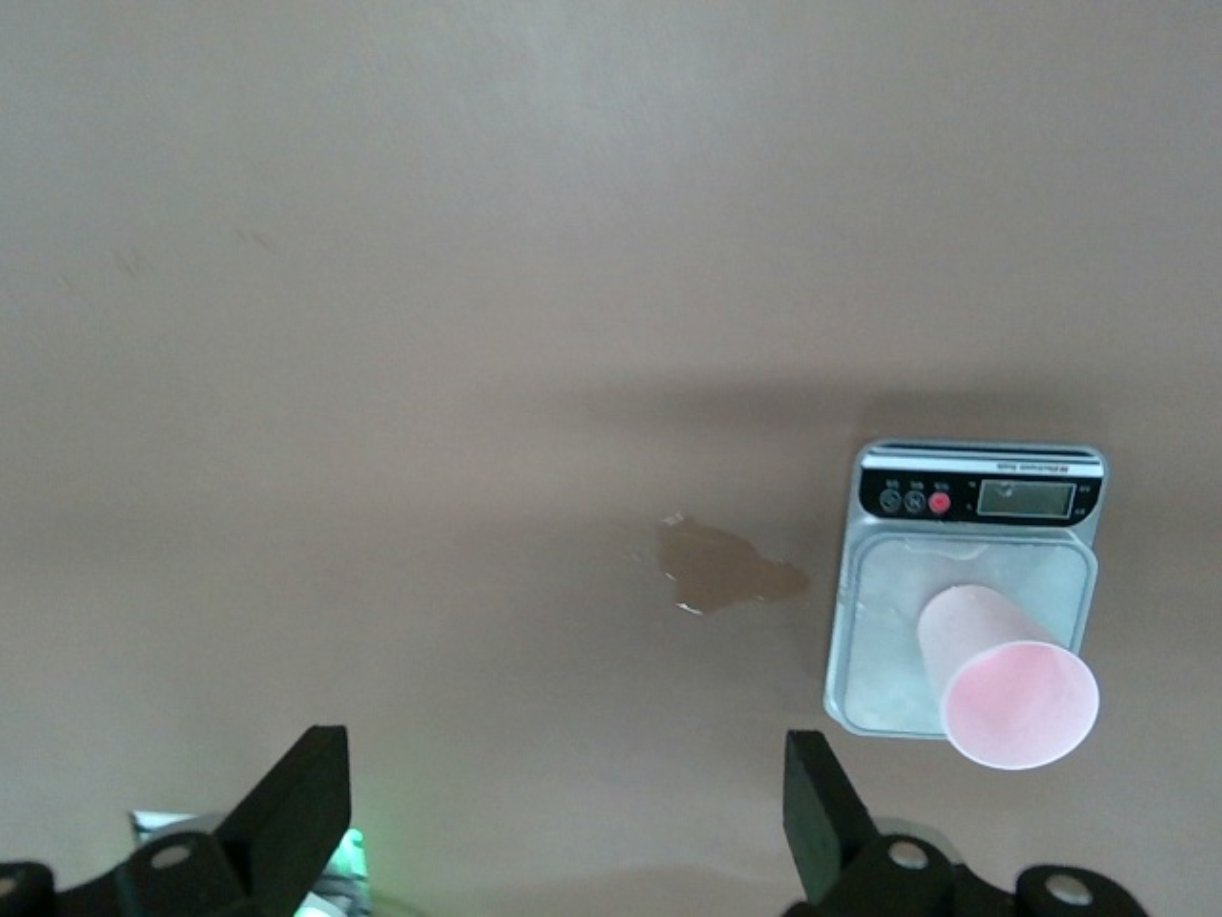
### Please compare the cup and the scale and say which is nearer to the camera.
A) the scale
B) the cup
B

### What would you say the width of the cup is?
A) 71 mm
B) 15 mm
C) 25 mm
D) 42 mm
A

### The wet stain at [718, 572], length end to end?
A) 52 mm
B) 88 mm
B

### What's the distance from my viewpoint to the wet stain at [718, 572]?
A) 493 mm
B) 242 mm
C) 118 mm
A

